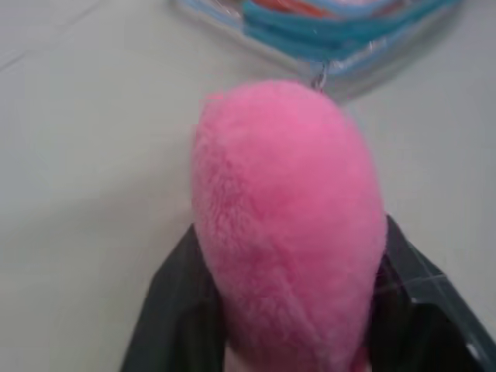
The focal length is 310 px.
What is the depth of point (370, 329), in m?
0.064
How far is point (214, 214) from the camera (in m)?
0.062
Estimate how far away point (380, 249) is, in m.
0.062
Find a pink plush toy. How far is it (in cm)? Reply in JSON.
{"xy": [290, 217], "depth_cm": 5.6}
